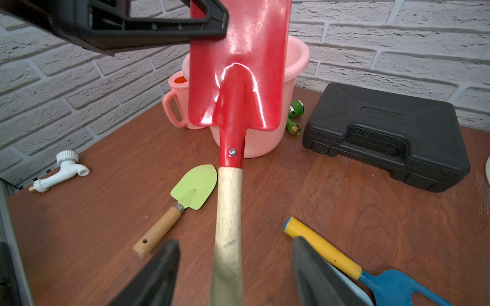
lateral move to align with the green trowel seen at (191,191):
10 centimeters left
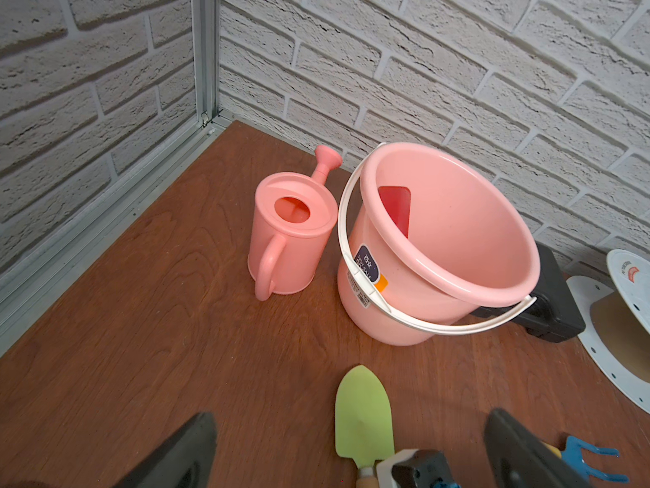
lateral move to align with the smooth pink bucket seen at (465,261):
16 centimeters right
